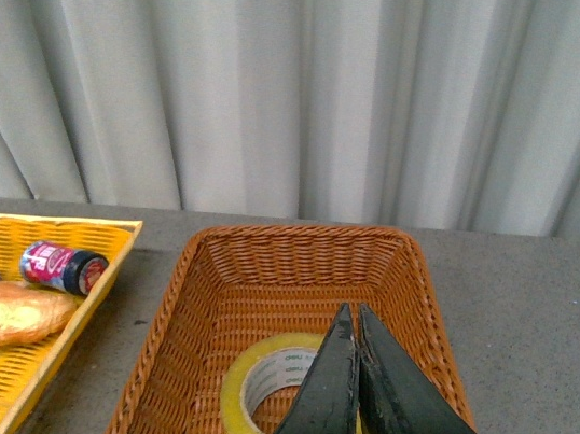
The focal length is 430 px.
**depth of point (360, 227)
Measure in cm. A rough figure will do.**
47 cm.

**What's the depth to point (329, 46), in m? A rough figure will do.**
That's 0.50 m.

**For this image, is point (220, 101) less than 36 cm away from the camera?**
no

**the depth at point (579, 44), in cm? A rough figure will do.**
45 cm or so.

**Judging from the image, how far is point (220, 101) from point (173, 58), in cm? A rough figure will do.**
Looks like 8 cm.

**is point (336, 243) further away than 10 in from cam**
yes

